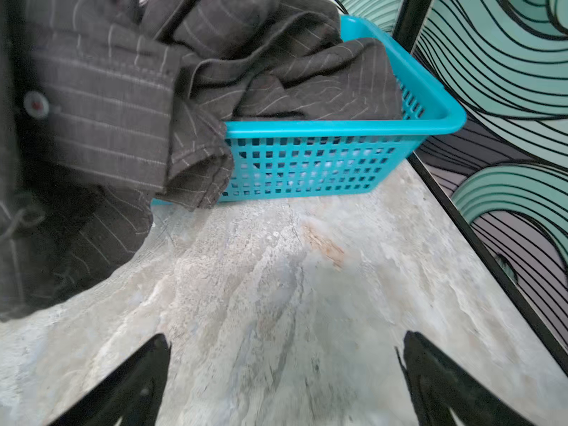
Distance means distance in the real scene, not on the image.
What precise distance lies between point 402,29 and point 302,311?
43.9cm

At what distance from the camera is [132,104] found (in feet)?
0.37

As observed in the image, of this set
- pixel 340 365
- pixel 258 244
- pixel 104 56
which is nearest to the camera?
pixel 104 56

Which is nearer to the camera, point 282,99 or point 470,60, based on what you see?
point 282,99

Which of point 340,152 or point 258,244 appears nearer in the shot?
point 340,152

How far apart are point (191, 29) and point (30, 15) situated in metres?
0.07

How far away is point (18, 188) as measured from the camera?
0.288ft

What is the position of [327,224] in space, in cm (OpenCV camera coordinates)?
(4.6, 1.1, 24.9)

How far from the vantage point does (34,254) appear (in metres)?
0.10

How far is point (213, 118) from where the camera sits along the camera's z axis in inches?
5.59

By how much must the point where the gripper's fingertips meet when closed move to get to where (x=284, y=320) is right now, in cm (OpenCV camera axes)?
(0.2, 3.0, 9.5)

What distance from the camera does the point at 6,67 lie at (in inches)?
3.52

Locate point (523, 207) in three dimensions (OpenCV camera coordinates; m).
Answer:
(0.261, -0.006, 0.260)

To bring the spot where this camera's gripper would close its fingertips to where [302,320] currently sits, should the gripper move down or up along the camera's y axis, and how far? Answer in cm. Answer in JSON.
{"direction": "down", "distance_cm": 3.0}

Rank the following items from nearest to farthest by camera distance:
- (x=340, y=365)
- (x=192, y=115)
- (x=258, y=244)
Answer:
(x=192, y=115)
(x=340, y=365)
(x=258, y=244)

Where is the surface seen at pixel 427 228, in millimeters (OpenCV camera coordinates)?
(151, 16, 254)

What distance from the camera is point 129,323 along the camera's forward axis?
0.594ft

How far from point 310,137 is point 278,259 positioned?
0.345 ft

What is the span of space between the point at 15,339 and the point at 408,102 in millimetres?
372

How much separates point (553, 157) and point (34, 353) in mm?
464

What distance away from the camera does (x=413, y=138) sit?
194 millimetres

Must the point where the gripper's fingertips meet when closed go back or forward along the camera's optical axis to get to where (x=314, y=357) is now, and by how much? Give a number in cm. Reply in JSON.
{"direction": "forward", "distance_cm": 8.1}

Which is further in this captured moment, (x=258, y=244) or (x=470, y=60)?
(x=470, y=60)

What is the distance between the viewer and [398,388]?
6.59 inches

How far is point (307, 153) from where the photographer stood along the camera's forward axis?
7.87 inches

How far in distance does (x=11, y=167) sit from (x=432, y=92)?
0.27m

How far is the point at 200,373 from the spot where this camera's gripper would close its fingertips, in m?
0.10
